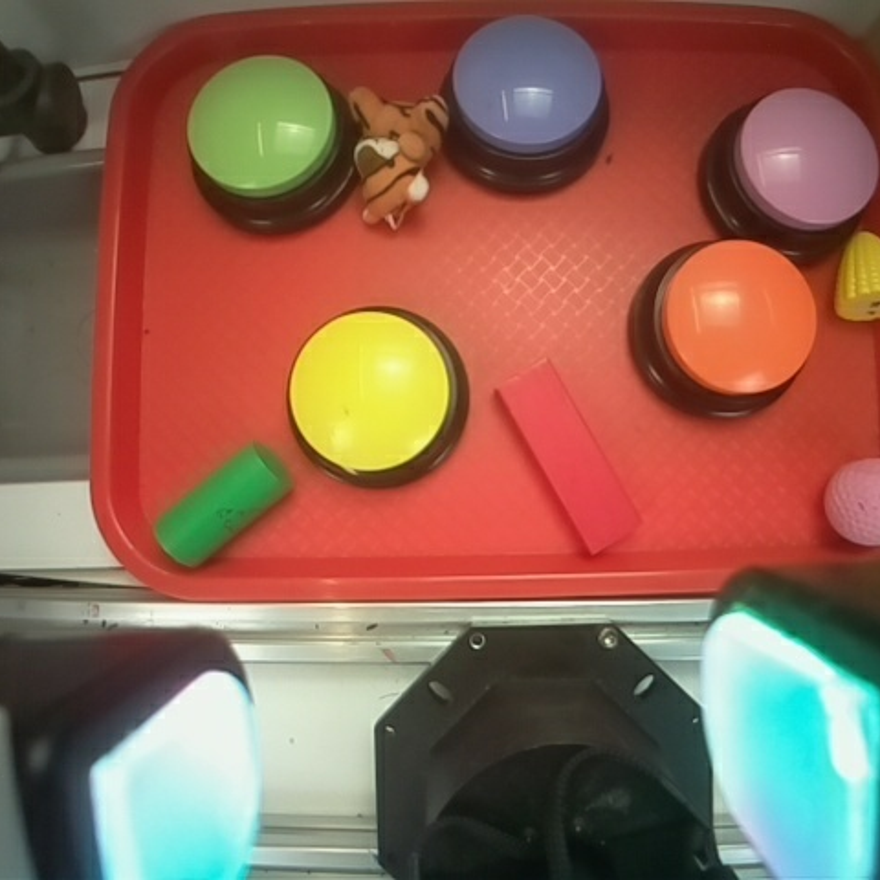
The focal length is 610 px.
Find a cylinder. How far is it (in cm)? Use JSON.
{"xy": [220, 505], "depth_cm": 27.5}
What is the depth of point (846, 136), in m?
0.294
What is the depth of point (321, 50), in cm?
32.0
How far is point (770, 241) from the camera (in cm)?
30.5
